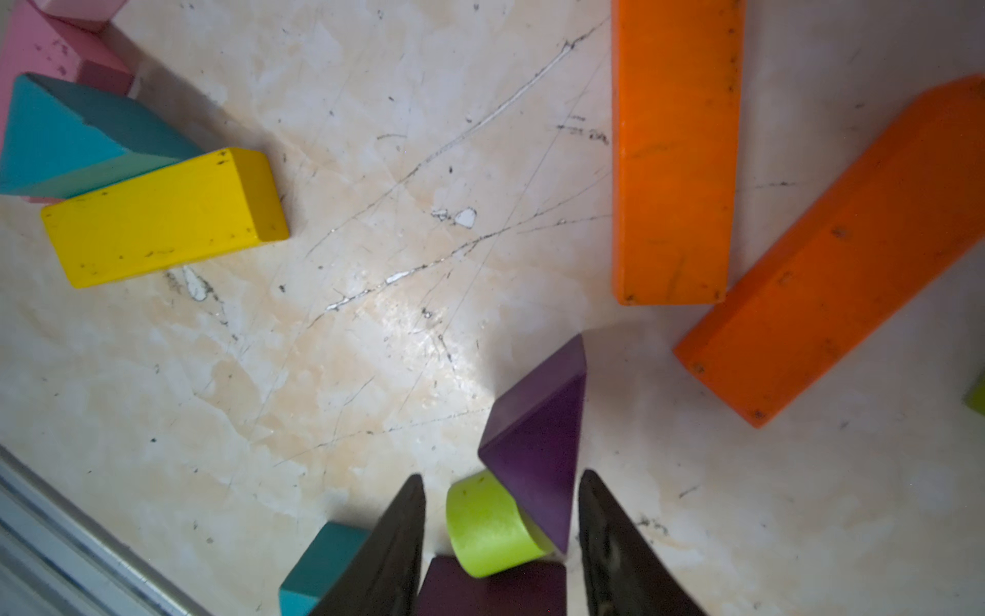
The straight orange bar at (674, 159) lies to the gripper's right.
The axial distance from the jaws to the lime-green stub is 0.7 inches.
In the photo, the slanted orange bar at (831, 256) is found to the right of the gripper.
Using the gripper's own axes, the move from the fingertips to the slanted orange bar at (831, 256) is 3.6 inches right, 2.2 inches up and 1.1 inches forward.
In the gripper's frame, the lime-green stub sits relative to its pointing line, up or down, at 1.5 inches down.
